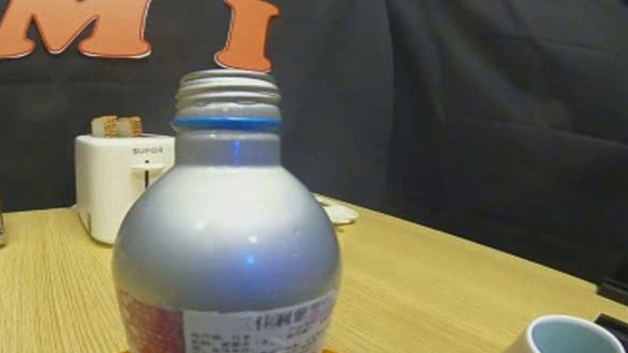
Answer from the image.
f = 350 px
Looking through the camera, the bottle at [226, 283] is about 7.4cm away.
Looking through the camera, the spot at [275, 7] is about 69.7cm away.
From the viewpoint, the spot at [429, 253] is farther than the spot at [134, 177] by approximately 10.2cm.
